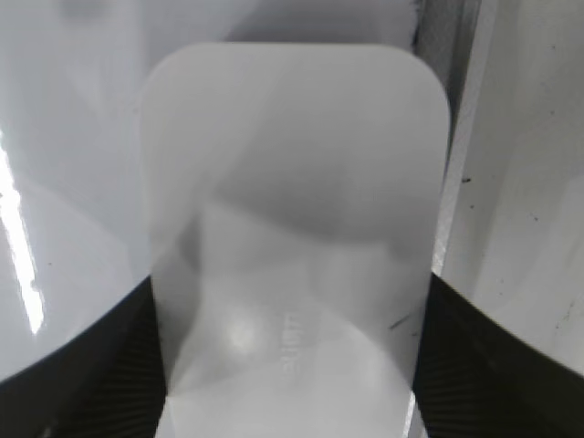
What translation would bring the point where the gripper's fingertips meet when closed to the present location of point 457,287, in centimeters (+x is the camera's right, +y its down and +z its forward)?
(5.7, 0.4, 3.3)

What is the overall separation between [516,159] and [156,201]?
0.103 m

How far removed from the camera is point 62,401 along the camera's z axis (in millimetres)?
65

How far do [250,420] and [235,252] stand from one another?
45 mm

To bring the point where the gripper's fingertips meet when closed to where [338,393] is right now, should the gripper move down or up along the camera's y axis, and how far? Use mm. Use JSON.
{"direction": "down", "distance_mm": 20}

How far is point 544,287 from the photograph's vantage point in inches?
6.05

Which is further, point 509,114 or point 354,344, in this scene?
point 509,114

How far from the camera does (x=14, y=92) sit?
0.405 ft

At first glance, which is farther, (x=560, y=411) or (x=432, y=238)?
(x=432, y=238)

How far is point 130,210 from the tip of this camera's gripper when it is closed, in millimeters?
58

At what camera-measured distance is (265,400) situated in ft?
0.353

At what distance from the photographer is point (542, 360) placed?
7.6 cm

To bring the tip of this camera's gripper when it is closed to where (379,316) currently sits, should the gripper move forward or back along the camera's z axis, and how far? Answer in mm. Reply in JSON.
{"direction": "back", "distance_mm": 21}

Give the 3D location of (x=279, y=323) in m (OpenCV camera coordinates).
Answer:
(-0.003, 0.027, 0.100)

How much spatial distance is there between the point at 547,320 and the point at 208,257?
5.08 inches

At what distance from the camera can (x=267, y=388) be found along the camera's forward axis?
0.106 metres

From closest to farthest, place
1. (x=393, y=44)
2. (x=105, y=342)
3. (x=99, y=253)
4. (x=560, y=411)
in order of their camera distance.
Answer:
(x=560, y=411)
(x=105, y=342)
(x=393, y=44)
(x=99, y=253)

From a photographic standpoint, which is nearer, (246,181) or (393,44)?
(246,181)

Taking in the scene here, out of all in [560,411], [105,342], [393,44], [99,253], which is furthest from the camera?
[99,253]

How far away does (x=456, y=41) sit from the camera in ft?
0.384

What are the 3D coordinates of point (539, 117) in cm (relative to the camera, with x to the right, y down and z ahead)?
(6.9, -2.4, 12.7)

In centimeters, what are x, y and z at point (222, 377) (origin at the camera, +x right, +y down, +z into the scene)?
(-1.7, 4.1, 10.6)

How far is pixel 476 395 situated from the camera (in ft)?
0.248

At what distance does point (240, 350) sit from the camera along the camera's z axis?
0.103m

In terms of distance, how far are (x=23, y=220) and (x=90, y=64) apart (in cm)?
5.6
